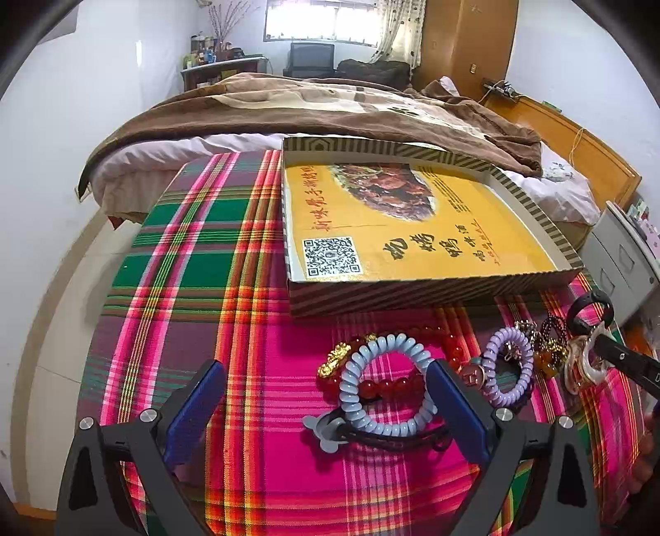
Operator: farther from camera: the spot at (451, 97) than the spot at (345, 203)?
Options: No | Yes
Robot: Yes
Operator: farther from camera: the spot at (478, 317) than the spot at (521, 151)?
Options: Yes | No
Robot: No
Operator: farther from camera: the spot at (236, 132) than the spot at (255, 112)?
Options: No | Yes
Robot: No
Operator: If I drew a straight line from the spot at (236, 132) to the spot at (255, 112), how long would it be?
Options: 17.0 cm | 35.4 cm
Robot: 17.0 cm
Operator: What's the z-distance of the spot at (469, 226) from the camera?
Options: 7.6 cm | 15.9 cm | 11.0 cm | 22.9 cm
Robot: 22.9 cm
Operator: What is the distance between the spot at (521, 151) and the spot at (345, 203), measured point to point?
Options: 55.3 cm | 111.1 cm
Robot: 111.1 cm
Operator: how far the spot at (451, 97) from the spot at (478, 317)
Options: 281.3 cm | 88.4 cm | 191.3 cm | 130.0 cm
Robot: 191.3 cm
